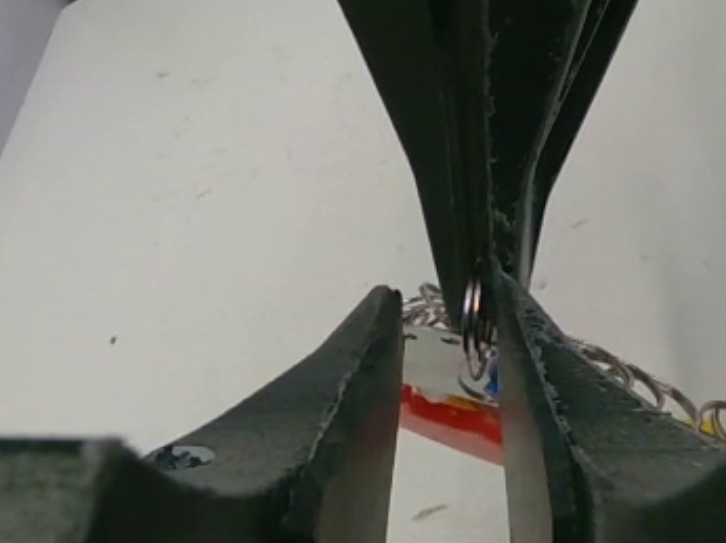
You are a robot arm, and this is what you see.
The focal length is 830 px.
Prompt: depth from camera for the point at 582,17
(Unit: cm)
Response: About 11.3 centimetres.

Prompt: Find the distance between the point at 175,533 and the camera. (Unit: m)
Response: About 0.044 metres.

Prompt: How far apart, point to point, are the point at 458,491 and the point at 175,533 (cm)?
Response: About 28.4 centimetres.

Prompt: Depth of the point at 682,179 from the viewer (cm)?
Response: About 30.8 centimetres.

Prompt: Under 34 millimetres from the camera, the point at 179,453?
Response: No.

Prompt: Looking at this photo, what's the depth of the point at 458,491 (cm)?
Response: About 31.6 centimetres.

